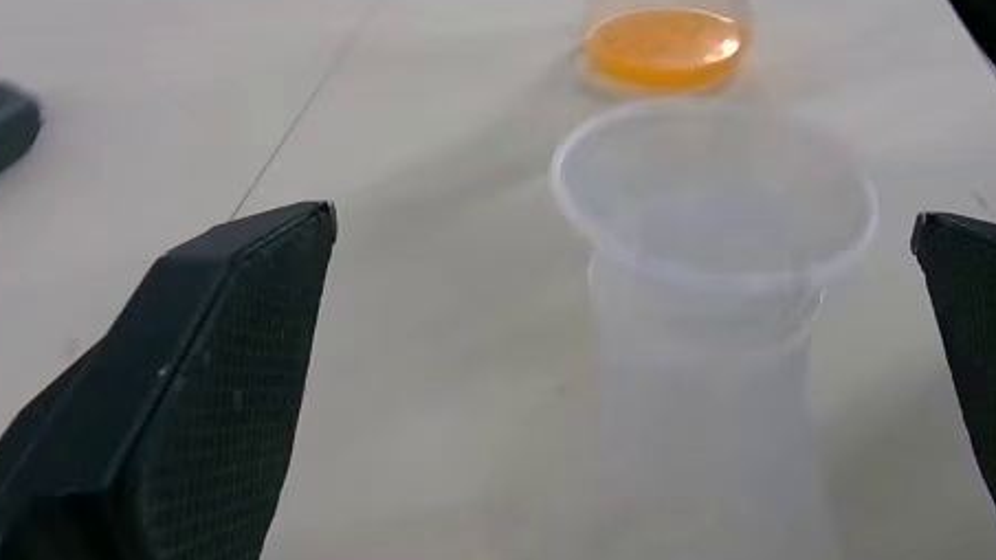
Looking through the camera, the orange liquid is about 49.2 cm away.
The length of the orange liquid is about 9.1 cm.
